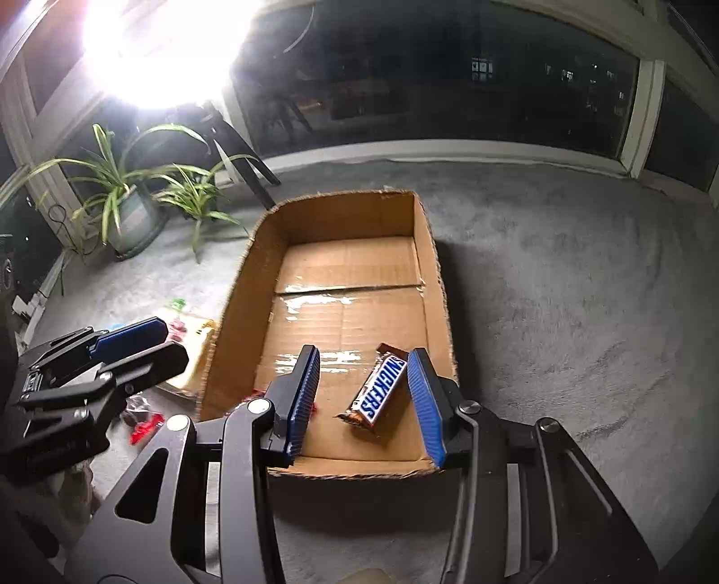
i need the depth for the spot at pixel (516, 103)
Measure in millimeters. Digits only.
369
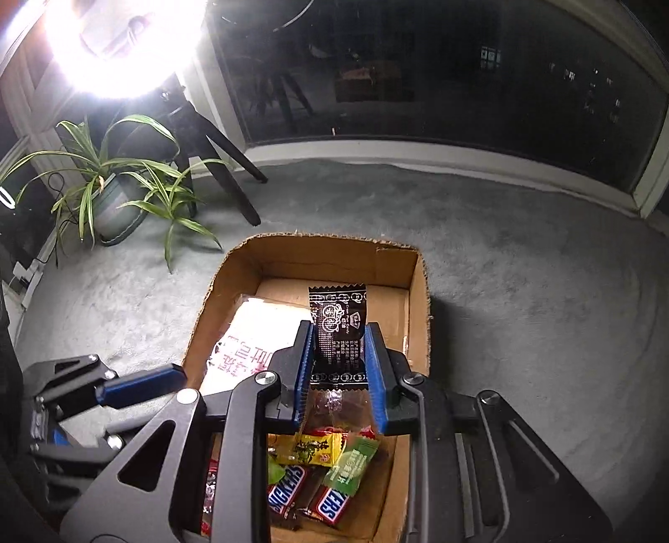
i need the depth for the spot at pixel (173, 85)
Measure in millimeters. Digits only.
184
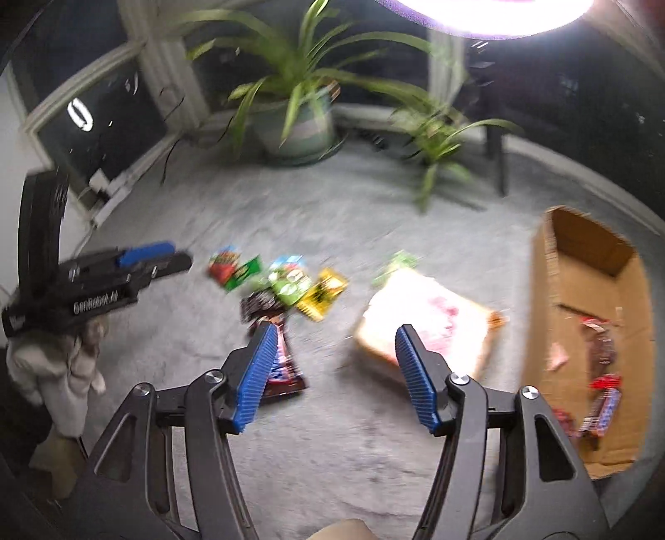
i need the depth for the spot at pixel (490, 316)
Measure in millimeters. Digits only.
179
